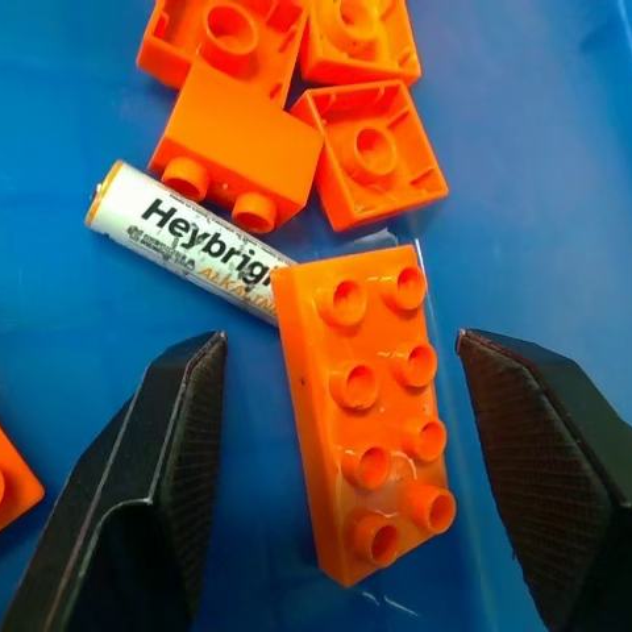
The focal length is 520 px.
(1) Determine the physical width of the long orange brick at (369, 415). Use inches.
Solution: ~1.1 inches
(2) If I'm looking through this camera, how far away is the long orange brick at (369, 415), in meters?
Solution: ~0.100 meters
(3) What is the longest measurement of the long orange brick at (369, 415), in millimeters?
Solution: ~57 millimeters
